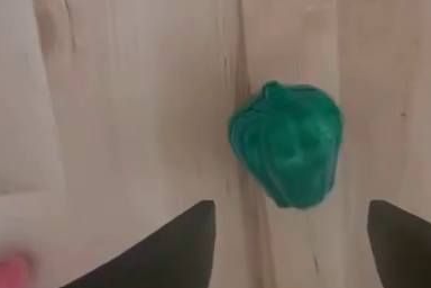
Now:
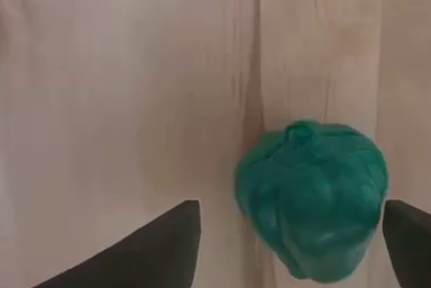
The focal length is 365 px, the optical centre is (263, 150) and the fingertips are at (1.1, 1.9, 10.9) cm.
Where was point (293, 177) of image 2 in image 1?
[268, 121]
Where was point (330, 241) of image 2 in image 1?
[298, 166]
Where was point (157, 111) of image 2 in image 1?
[169, 88]
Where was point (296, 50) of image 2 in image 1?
[272, 32]
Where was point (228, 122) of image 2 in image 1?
[223, 92]
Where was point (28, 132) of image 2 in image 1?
[74, 109]
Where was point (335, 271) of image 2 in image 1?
[306, 193]
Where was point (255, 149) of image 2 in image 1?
[242, 106]
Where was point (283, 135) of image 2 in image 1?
[261, 93]
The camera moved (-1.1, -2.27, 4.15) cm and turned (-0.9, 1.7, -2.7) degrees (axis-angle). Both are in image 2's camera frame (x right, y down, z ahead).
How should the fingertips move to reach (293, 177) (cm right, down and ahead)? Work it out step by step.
In image 1: (268, 121)
Lens distortion: small
With the camera's turn undone = (268, 121) rotated by (0.9, -1.7, 2.7) degrees = (259, 115)
Shift in y = 115 - 177 = -62 px
Pixels from centre = 115 - 150 = -35 px
Depth = (focal length × move down - pixels from centre × move ahead) / shift = (365 × (-2.27) - (-35) × 4.15) / (-62) = (-828.55 - (-145.25)) / (-62) = -683.3 / (-62) = 11.0 cm
Right of the camera = (x - centre x) × depth / focal length = (293 - 263) × 11.0 / 365 = 0.9 cm
Down from the camera = (y - centre y) × depth / focal length = (177 - 150) × 11.0 / 365 = 0.8 cm
Offset = (right, down, depth) - fingertips = (0.9, 0.8, 11.0) - (1.1, 1.9, 10.9) = (-0.2, -1.1, 0.1) cm
Is that point where the fingertips would close? yes
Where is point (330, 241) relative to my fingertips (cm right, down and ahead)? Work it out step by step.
In image 1: (298, 166)
Lens distortion: small
With the camera's turn undone = (298, 166) rotated by (0.9, -1.7, 2.7) degrees = (286, 162)
Shift in y = 162 - 241 = -79 px
Pixels from centre = 162 - 150 = 12 px
Depth = (focal length × move down - pixels from centre × move ahead) / shift = (365 × (-2.27) - 12 × 4.15) / (-79) = (-828.55 - 49.8) / (-79) = -878.35 / (-79) = 11.1 cm
Right of the camera = (x - centre x) × depth / focal length = (330 - 263) × 11.1 / 365 = 2.0 cm
Down from the camera = (y - centre y) × depth / focal length = (241 - 150) × 11.1 / 365 = 2.8 cm
Offset = (right, down, depth) - fingertips = (2.0, 2.8, 11.1) - (1.1, 1.9, 10.9) = (0.9, 0.9, 0.2) cm
Is that point where the fingertips would close? yes
